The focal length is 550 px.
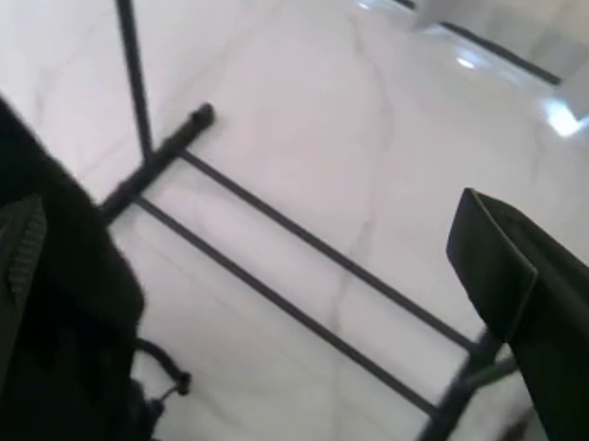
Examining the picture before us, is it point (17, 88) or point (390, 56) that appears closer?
point (17, 88)

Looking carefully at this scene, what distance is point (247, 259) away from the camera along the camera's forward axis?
106.6cm

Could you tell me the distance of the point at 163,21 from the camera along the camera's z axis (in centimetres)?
132.9

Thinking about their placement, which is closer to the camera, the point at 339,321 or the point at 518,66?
the point at 339,321

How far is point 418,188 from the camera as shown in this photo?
1205 mm

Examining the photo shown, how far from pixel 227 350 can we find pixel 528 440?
18.72 inches

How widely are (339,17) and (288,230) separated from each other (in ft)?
2.043

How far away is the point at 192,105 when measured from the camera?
1.221 metres

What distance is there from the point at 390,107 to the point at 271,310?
0.566 m

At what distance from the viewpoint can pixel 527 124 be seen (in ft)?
4.352

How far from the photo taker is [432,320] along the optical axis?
1067mm

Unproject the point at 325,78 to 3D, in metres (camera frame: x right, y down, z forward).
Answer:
(0.068, -0.332, 1.312)

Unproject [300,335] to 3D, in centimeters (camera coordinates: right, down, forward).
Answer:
(0.7, 20.9, 101.3)

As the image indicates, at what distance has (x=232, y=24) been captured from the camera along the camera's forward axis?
1.359m

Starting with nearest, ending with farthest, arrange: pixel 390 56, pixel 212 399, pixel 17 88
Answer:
pixel 212 399, pixel 17 88, pixel 390 56

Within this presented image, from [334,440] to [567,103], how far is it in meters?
0.919

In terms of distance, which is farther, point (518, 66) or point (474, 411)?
point (518, 66)

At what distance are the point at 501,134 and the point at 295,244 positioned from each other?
0.554 metres

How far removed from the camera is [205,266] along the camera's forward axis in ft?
3.428

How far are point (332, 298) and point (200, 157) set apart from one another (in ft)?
1.317

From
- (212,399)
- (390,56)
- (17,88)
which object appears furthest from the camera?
(390,56)

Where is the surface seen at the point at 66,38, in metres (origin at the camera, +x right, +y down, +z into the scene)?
(-0.550, -0.445, 1.262)

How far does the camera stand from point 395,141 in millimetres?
1256
